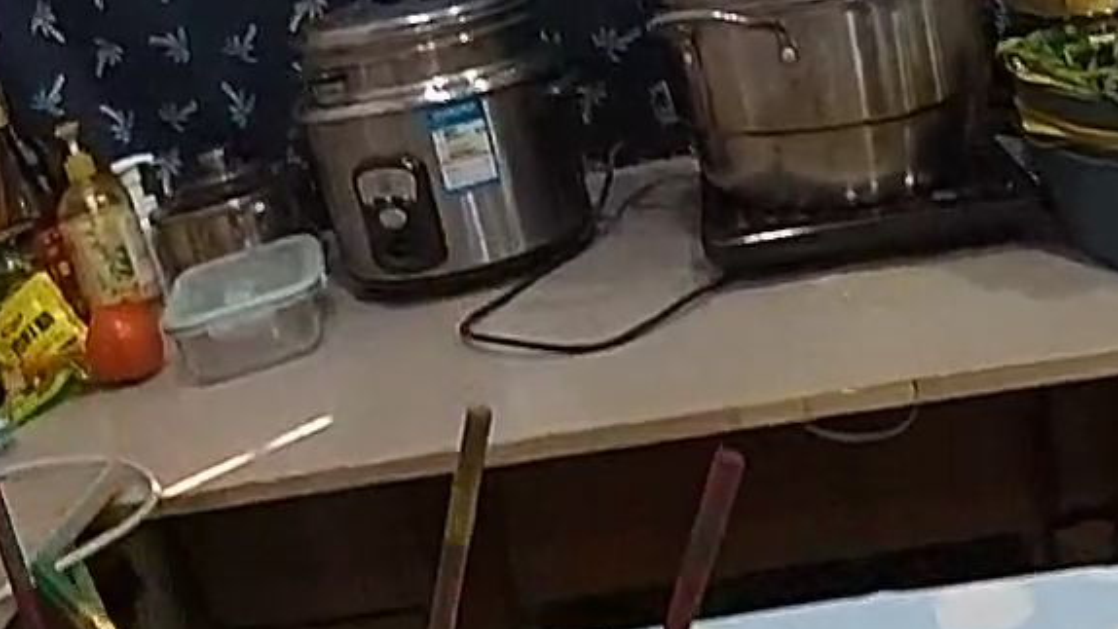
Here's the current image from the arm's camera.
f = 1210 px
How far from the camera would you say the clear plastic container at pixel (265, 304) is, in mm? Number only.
1002
